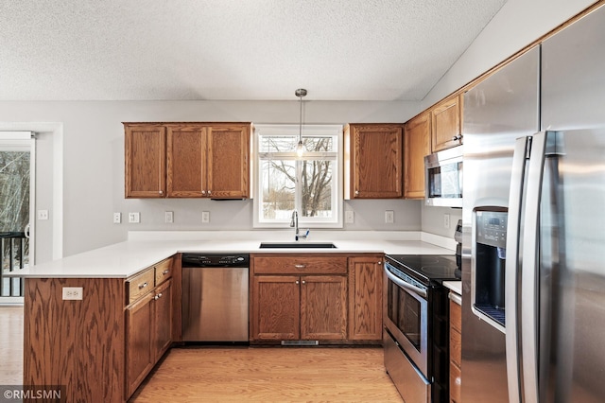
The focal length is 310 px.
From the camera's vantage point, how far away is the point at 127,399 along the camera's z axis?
1.93 m

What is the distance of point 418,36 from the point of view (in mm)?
2316

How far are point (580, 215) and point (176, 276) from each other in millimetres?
2827

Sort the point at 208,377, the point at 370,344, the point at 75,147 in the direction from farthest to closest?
the point at 75,147
the point at 370,344
the point at 208,377

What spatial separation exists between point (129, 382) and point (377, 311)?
1.99m

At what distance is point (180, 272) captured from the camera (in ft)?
9.23

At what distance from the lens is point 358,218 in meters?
3.56

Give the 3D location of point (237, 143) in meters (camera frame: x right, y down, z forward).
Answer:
(-0.65, -0.59, 3.14)

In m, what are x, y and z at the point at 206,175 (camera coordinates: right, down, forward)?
(-0.97, -0.26, 3.13)

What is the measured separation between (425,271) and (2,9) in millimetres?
3222

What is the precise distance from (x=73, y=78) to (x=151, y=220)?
1.57 meters

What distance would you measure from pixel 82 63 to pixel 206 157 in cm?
130

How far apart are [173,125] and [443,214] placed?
9.22ft

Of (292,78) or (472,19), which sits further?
(292,78)

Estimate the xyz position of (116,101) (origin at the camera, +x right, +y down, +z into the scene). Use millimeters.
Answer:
(-2081, -1117, 3484)

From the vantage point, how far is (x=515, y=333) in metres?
0.83

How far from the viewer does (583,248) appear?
2.32 feet

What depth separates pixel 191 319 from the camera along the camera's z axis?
2.82 metres

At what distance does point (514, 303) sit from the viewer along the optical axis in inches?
32.9

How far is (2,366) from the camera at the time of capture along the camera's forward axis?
8.14 feet

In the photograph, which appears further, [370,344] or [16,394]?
[370,344]

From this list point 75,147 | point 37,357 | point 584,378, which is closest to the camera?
point 584,378
